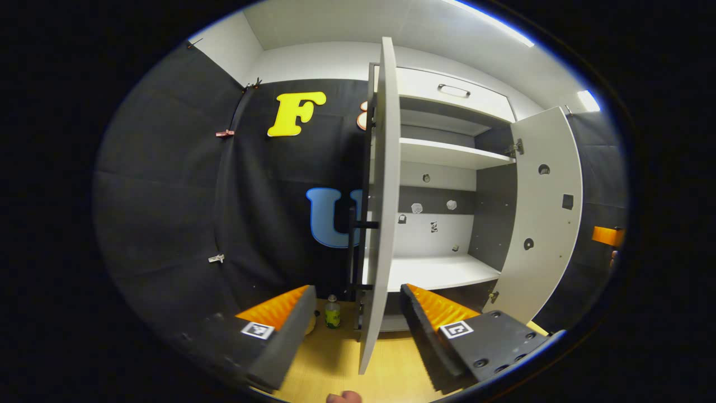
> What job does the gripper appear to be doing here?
Probably opening or closing a cabinet door.
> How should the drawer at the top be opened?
Grip its handle and pull it straight out.
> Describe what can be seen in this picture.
A white cabinet stands with its two doors wide open, showing white shelves and grey panels inside, with a closed drawer above. Dark sheets cover the walls behind it, with a yellow letter F and a blue letter U on them. Two gripper fingers with orange parts and printed square markers reach in from the bottom, over a wood-coloured surface.
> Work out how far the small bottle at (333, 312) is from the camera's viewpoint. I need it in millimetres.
553 mm
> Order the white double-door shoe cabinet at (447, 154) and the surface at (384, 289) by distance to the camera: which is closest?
the surface at (384, 289)
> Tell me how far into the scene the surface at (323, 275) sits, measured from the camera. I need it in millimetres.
828 mm
